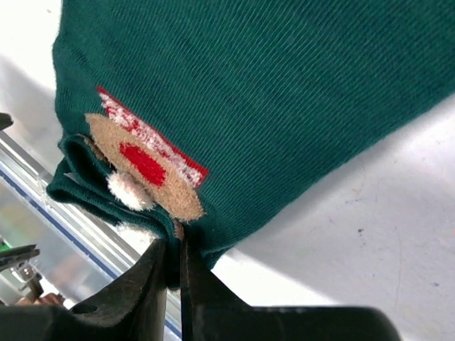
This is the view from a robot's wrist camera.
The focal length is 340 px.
**The fabric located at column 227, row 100 sideways from the fingers: how far?**
Right 1.5 cm.

**Please tell me the depth of the fabric as seen from the camera.**
7.9 cm.

